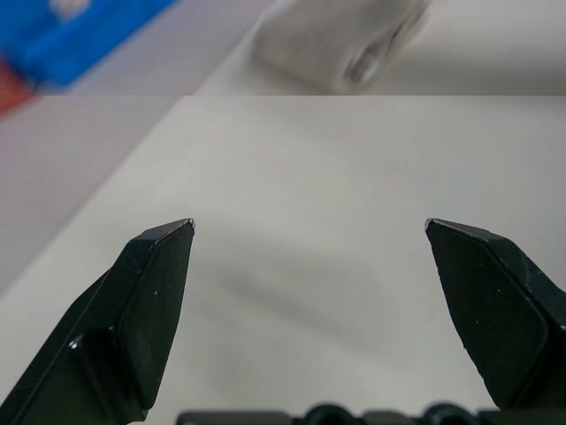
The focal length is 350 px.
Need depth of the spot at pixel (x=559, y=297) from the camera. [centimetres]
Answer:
I'd estimate 6.2 centimetres.
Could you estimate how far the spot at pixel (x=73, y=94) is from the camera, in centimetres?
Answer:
Roughly 42.4 centimetres from the viewpoint.
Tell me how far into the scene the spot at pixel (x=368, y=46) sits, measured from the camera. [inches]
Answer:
Around 12.4 inches.
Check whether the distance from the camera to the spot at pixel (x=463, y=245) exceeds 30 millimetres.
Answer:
Yes.
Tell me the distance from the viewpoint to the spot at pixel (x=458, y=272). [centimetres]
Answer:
It's roughly 8.7 centimetres from the lens.
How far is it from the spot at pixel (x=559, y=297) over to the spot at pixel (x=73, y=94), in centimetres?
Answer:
Around 50.0 centimetres.
